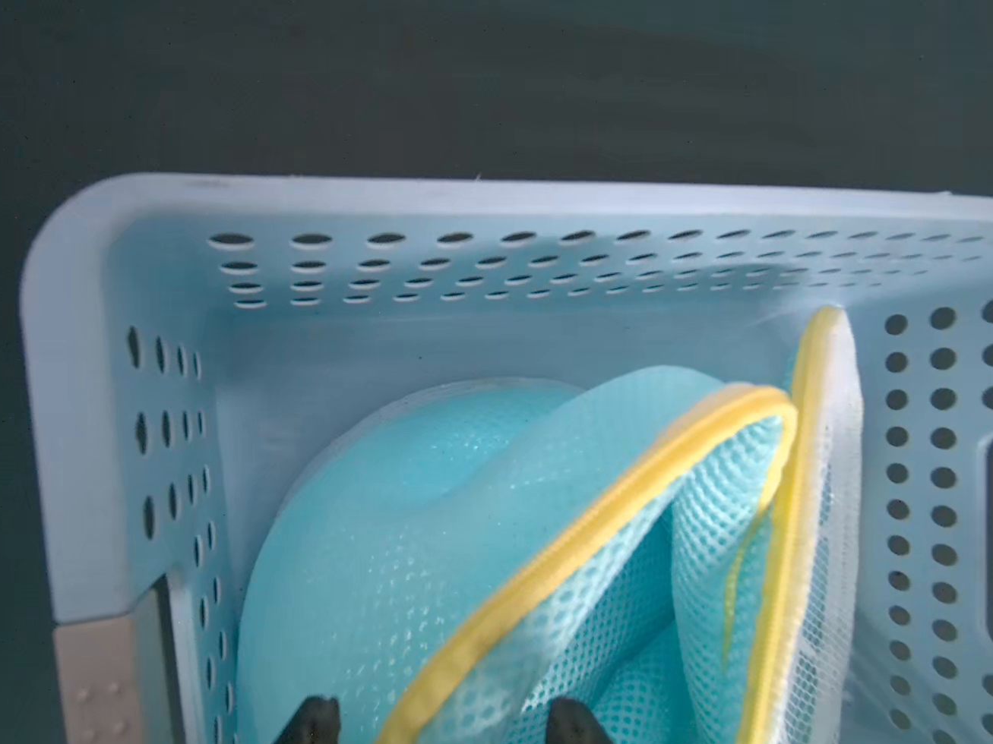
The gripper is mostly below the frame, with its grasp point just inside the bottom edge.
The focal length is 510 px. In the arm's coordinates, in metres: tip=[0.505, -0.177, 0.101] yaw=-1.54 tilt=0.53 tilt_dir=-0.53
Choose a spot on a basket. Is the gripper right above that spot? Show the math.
Basket: pixel (432, 205)
Spot straight below the gripper: (444, 729)
Offset right in the image ≈ -0.001 m
Offset up in the image ≈ 0.091 m
Image right, in the arm's axes = (cos(yaw), sin(yaw)) = (cos(-1.54), sin(-1.54)) = (0.031, -1.000)
Image up, in the arm's axes = (-sin(yaw), cos(yaw)) = (1.000, 0.031)
Move = offset right * image right + offset up * image up = -0.001 * (0.031, -1.000) + 0.091 * (1.000, 0.031) = (0.091, 0.004) m
New position = tip + move = (0.505, -0.177) + (0.091, 0.004) = (0.596, -0.173) m
Distance to move = sqrt(0.091^2 + 0.004^2) = 0.091 m
Lined up (within 0.02 m)? 0.091 >= 0.02, so no
